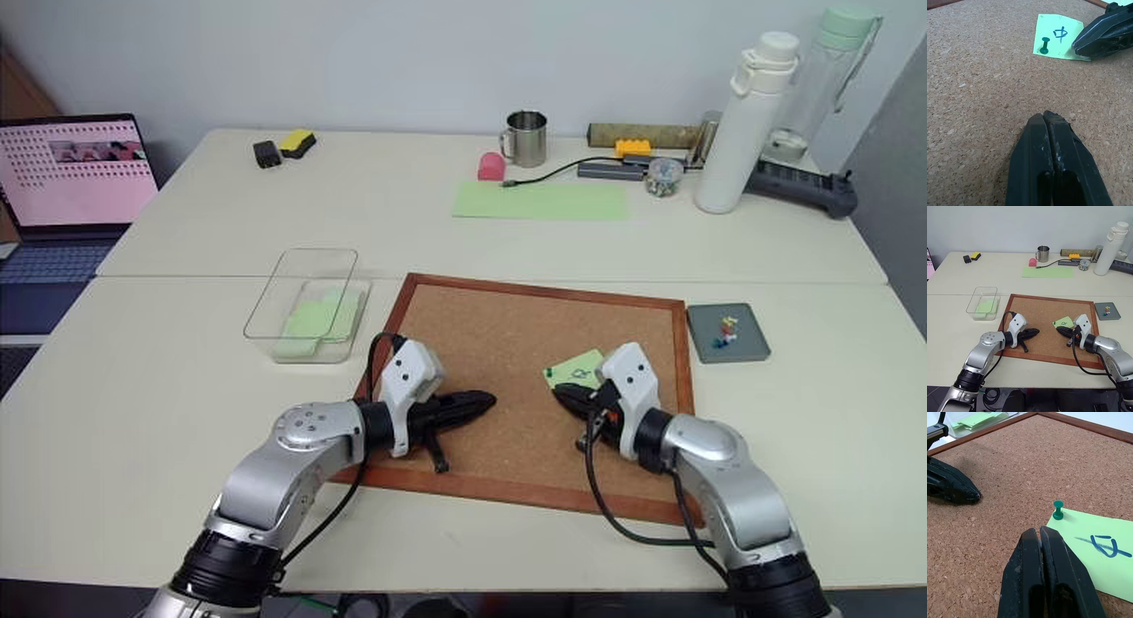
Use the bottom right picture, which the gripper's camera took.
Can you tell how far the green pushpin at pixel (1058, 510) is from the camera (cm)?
Approximately 12.0cm.

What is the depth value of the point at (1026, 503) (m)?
Somewhere near 0.140m.

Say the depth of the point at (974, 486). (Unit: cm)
14.8cm from the camera.

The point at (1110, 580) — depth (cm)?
That's 9.2cm.

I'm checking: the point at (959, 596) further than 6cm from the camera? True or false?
true

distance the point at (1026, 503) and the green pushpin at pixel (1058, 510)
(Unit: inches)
Roughly 1.2in.

